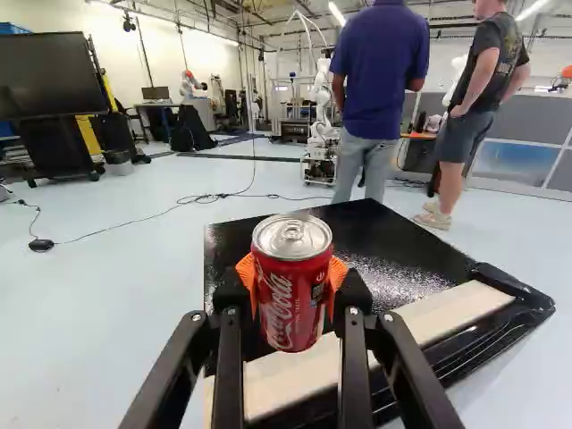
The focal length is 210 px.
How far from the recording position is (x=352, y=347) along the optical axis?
0.106m

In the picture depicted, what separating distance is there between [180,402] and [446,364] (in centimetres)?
28.4

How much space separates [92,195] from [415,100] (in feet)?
14.580

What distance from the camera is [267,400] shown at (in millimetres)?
207

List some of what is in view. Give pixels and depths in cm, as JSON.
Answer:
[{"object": "red can", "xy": [283, 307], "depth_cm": 15.2}]

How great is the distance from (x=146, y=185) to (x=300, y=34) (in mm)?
6353

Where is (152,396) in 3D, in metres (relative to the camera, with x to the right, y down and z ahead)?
(-0.057, 0.068, 0.084)

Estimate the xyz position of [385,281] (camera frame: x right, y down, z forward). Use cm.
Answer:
(14.7, 9.1, 34.6)

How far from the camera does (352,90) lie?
143.5 centimetres

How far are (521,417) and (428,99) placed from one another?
3484 mm

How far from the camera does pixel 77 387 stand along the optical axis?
2.836ft

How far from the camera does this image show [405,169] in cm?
326.8

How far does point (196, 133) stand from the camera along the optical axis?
192.47 inches

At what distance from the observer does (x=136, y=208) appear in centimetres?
238.3

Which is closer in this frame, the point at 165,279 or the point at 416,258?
the point at 416,258

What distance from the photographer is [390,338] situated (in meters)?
0.112

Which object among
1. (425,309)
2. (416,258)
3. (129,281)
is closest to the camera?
(425,309)

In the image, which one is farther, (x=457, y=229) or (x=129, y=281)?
(x=457, y=229)
